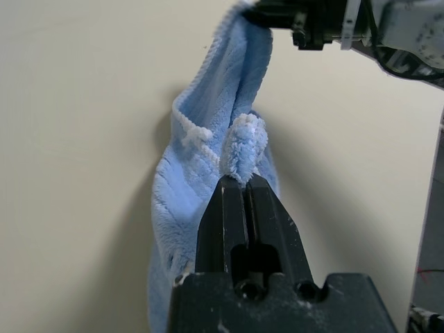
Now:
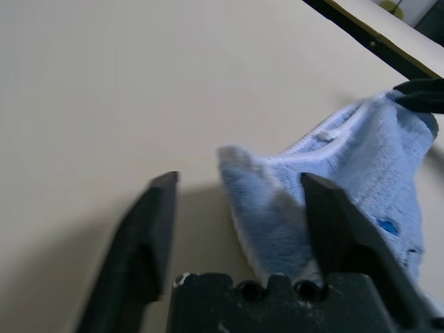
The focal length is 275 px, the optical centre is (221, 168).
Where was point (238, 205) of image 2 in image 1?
moved
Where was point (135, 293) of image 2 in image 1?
on the gripper
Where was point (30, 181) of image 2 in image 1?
out of view
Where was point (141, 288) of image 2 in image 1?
on the gripper
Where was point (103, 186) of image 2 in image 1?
out of view
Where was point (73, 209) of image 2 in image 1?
out of view
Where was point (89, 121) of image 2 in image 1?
out of view
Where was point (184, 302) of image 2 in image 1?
on the gripper
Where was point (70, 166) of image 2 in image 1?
out of view
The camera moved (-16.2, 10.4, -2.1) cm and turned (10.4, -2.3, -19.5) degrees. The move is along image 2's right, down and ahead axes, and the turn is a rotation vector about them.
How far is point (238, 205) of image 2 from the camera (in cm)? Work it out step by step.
Match in image 1: it moved, so can't triangulate
Estimated depth ~ 12.4 cm
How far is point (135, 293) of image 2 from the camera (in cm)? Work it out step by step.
Match in image 1: it moves with the camera, so can't triangulate
Estimated depth ~ 7.4 cm
